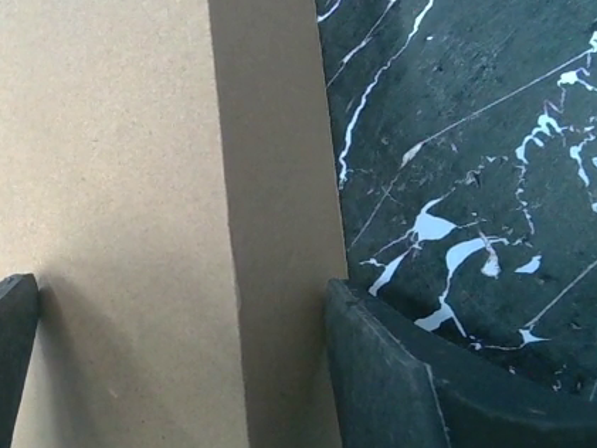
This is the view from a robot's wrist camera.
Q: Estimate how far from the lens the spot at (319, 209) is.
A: 6.1 inches
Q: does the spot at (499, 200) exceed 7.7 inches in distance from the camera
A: No
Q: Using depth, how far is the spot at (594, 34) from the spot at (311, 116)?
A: 2.6 inches
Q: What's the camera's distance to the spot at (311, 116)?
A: 6.3 inches
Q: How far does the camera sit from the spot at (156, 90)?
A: 5.2 inches
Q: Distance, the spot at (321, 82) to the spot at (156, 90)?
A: 2.1 inches
